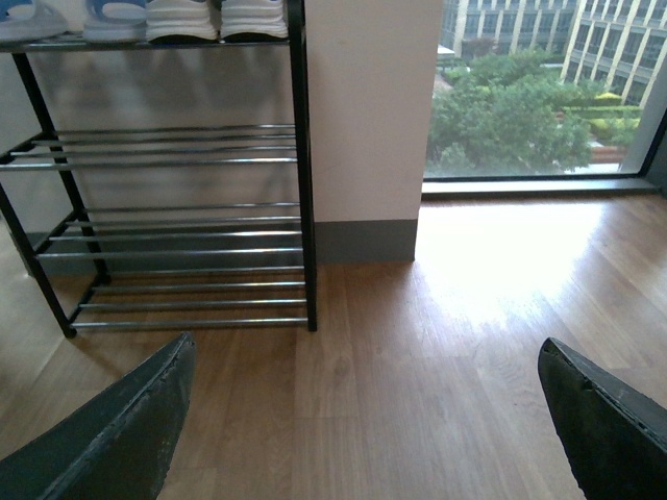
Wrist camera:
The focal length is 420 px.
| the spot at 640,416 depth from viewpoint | 7 cm |
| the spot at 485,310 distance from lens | 89 cm |
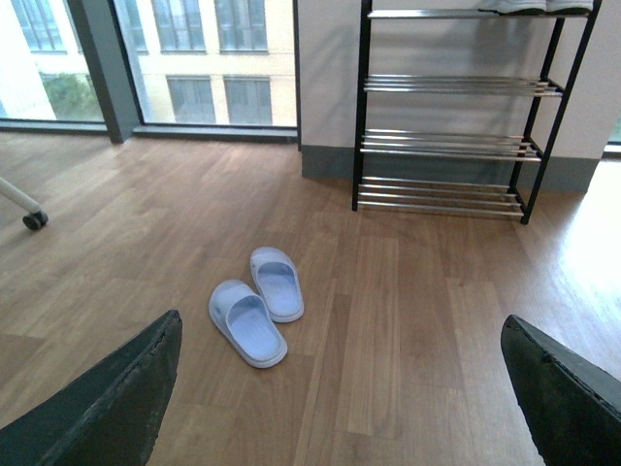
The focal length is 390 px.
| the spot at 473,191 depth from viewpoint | 126 cm |
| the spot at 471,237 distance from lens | 106 cm |
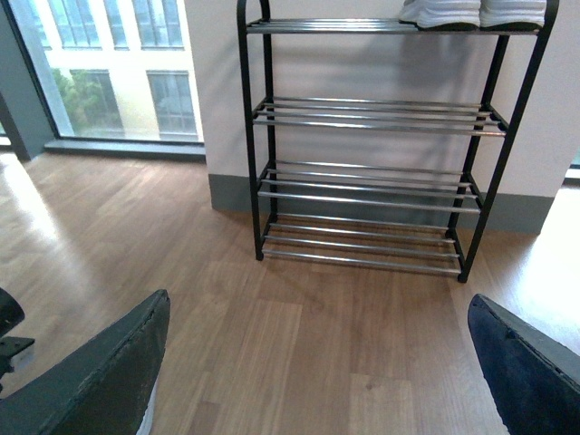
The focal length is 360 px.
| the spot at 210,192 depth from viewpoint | 124 cm |
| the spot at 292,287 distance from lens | 84 cm |
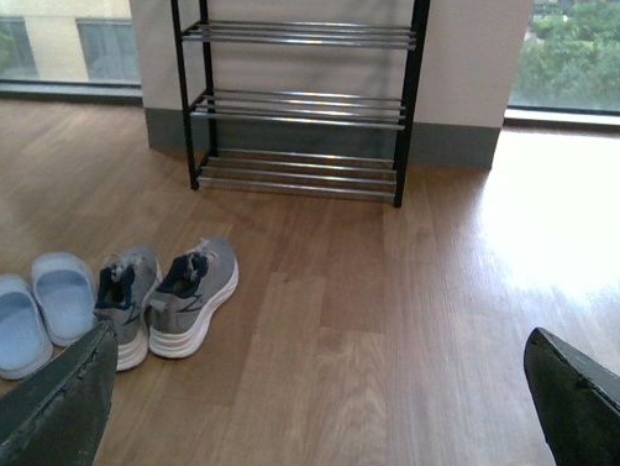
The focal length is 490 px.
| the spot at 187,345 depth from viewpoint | 75 cm |
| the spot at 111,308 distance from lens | 73 cm |
